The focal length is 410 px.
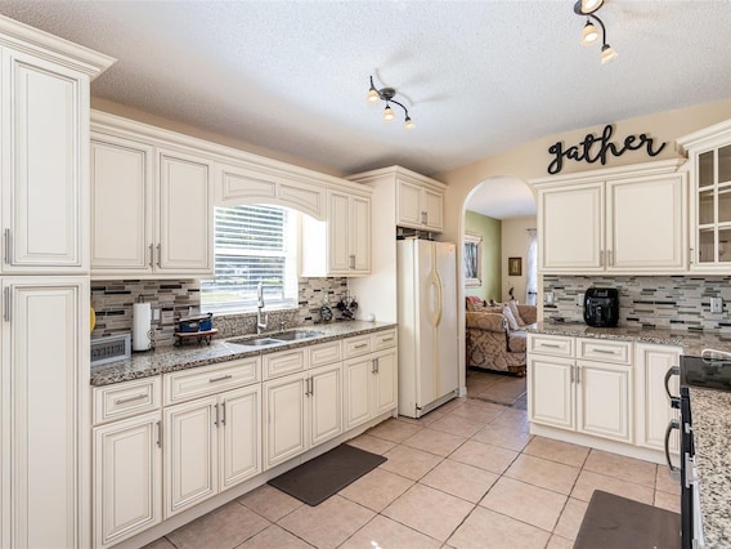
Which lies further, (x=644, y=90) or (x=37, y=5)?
(x=644, y=90)

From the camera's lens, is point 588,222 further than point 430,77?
Yes

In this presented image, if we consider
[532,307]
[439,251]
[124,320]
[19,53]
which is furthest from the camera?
[532,307]

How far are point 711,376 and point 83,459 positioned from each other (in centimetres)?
284

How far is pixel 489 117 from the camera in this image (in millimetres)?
3349

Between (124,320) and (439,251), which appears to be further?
(439,251)

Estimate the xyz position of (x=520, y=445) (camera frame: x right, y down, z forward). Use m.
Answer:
(1.25, 1.37, 3.24)

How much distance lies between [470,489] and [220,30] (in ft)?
9.92

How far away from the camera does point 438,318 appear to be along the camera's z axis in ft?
13.4

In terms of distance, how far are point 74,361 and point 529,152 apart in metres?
3.93

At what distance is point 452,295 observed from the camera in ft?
14.2

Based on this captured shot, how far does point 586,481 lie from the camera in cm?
268

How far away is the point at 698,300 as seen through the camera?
313 cm

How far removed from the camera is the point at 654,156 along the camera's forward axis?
10.8ft

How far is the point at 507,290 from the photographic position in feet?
28.8

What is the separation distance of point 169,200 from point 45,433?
1363 millimetres

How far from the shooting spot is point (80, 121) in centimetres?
189

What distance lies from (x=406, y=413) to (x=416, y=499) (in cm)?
140

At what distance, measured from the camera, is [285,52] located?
7.61 ft

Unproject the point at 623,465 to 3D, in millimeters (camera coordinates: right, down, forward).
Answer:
(1856, 1372, 2872)

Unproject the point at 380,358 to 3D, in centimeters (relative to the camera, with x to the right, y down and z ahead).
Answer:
(14, 76, 369)

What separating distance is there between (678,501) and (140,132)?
3.84 meters

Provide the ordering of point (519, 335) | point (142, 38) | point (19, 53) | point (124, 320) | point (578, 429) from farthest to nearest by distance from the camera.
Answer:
point (519, 335) → point (578, 429) → point (124, 320) → point (142, 38) → point (19, 53)
